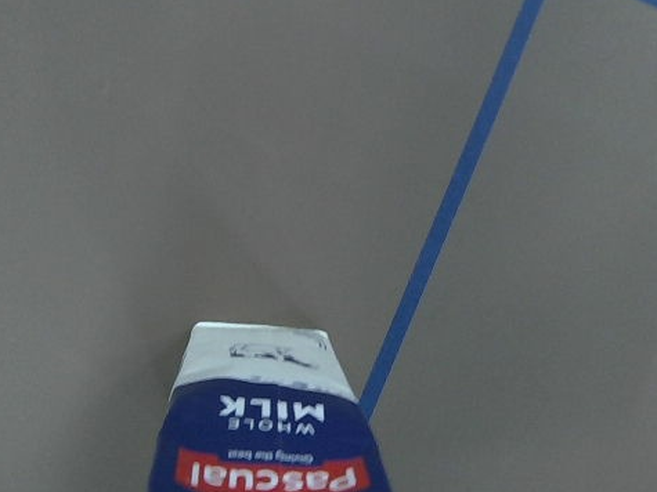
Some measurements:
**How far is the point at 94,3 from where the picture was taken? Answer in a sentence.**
The camera depth at the point at 94,3 is 0.327 metres.

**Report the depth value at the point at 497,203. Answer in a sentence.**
The point at 497,203 lies at roughly 0.365 metres from the camera.

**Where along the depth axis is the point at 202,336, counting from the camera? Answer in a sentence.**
In this image, the depth of the point at 202,336 is roughly 0.322 metres.

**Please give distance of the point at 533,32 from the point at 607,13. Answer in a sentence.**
Taking depth into account, the point at 533,32 and the point at 607,13 are 0.043 metres apart.

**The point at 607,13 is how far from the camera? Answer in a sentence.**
The point at 607,13 appears at a camera distance of 0.361 metres.

